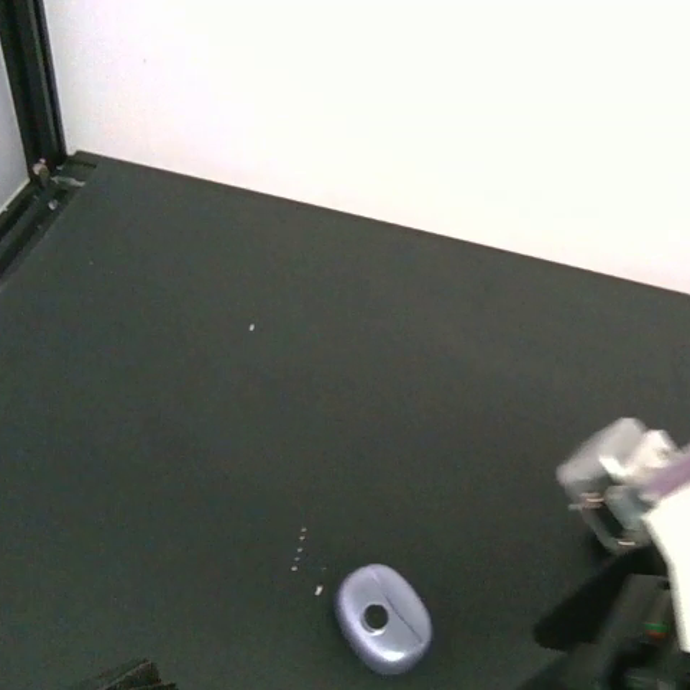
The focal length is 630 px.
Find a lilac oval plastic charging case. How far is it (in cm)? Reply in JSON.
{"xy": [378, 604], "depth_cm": 36.1}
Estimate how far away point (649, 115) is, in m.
0.61
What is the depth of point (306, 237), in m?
0.62
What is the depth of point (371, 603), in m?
0.36
